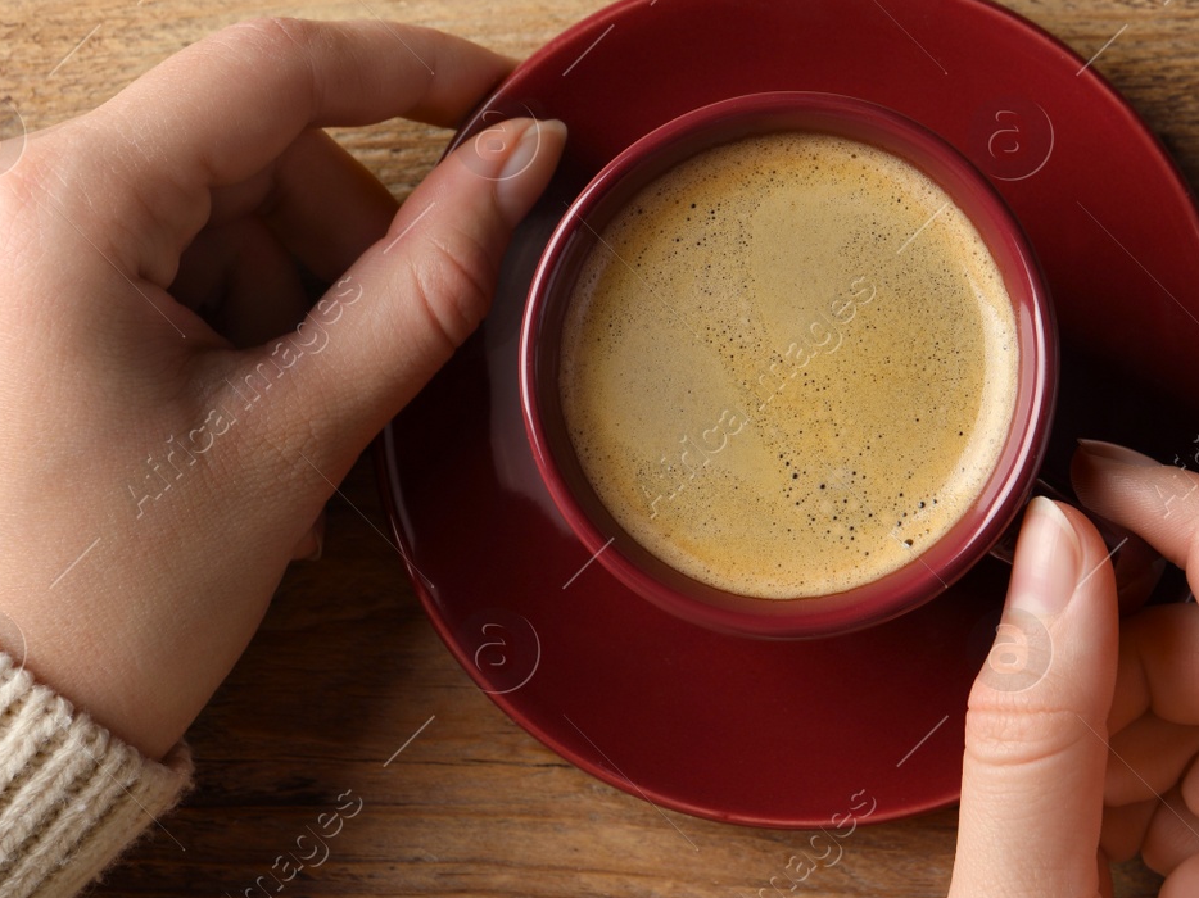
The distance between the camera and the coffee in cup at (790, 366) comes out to 26.3 cm.
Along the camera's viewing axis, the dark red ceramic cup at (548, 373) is 25.6 cm out.
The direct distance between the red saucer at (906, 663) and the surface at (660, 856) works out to 6.1 cm.
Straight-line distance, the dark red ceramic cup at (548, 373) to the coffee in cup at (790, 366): 3.9 cm.
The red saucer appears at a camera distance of 27.7 cm.
